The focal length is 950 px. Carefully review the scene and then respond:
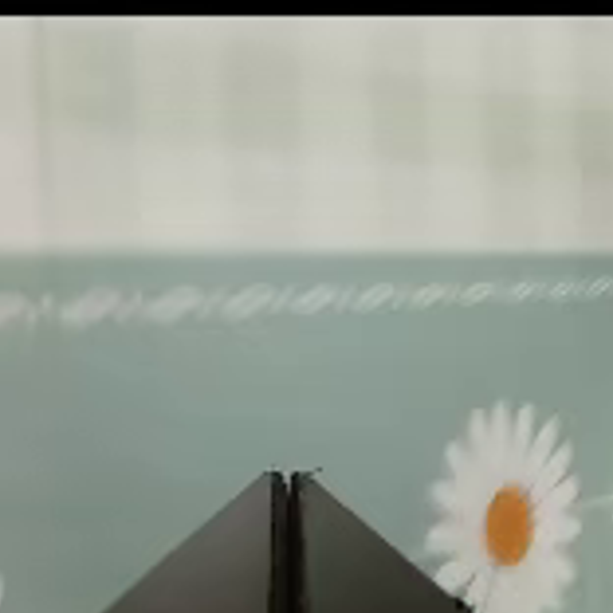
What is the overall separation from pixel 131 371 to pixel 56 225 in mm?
57

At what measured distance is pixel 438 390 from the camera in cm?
43.8

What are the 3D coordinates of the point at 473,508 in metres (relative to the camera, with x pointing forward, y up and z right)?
(0.448, -0.097, 0.080)

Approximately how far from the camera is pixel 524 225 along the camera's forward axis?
1.598ft

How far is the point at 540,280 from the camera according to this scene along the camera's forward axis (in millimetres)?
493

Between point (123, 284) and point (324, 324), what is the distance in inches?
3.74

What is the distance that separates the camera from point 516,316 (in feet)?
1.571

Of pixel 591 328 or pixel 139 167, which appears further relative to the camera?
pixel 591 328

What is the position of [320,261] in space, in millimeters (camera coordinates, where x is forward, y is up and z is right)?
(397, 19, 6)

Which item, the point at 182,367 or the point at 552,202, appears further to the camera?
the point at 552,202

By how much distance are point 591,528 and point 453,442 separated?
0.121 meters

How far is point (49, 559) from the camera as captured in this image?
1.022 ft

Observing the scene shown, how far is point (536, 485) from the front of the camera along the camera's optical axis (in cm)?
48.0

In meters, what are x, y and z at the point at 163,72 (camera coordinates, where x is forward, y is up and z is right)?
(0.356, 0.087, -0.053)

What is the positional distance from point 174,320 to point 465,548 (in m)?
0.189

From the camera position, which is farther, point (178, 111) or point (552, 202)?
point (552, 202)

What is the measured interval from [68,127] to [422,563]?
24.3 cm

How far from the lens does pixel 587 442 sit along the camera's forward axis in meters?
0.509

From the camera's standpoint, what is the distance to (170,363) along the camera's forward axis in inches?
13.68

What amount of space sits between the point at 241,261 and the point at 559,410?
8.46 inches

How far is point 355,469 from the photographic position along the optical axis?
40.2 centimetres
